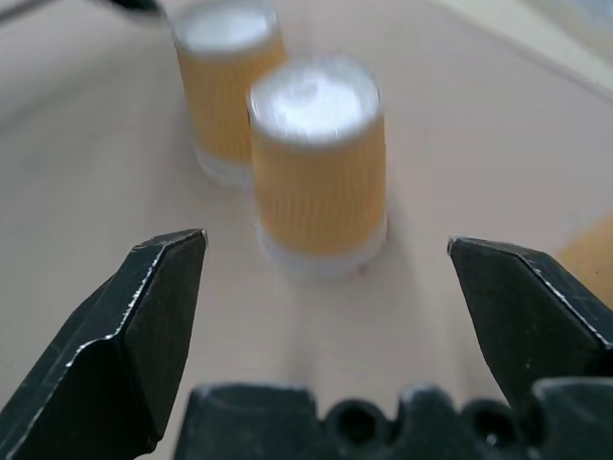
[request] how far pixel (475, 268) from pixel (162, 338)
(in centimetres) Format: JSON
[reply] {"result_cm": 6.8}
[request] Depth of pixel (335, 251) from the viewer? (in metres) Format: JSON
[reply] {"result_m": 0.188}
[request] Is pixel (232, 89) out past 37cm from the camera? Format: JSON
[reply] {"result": false}
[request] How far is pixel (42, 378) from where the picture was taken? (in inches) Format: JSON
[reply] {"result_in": 2.1}
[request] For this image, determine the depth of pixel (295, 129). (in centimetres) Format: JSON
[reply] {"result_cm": 14.9}
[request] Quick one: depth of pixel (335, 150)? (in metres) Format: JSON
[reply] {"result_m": 0.150}
